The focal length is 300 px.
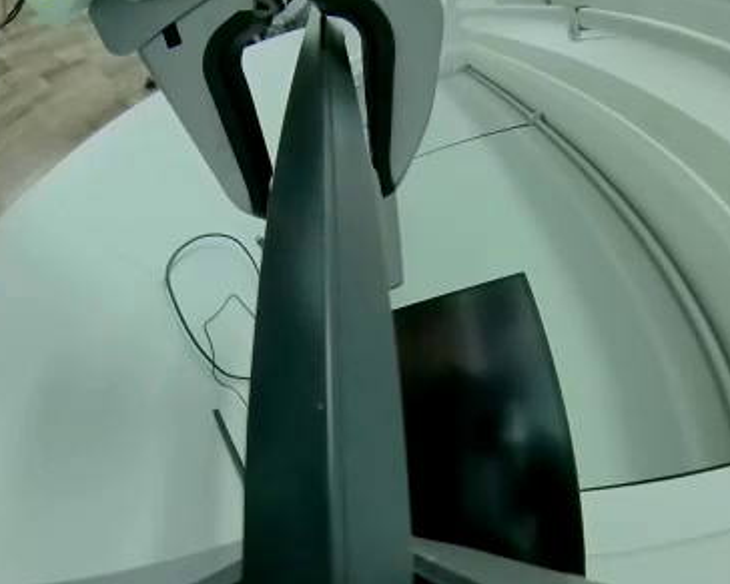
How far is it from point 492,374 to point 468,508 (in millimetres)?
152

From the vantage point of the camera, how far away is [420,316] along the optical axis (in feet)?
1.411

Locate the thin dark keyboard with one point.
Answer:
(325, 368)

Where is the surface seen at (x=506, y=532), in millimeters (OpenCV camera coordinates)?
(144, 216, 217)

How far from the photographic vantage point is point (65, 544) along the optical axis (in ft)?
0.495

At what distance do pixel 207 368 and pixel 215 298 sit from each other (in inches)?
4.66

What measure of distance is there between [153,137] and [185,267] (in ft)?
0.808

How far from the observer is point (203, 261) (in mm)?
466

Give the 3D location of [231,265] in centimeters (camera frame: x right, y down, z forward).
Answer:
(-23.2, -5.4, 51.6)

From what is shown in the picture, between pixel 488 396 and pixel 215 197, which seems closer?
pixel 488 396

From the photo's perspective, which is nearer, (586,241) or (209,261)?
(209,261)

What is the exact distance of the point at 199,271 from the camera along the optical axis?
0.453 m

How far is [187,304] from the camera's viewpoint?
0.418 metres

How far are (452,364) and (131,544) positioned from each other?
464 millimetres

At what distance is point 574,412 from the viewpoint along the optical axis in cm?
64.1

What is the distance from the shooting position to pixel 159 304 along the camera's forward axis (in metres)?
0.379

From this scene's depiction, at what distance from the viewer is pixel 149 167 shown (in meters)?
0.426

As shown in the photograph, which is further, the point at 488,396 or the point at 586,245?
the point at 586,245
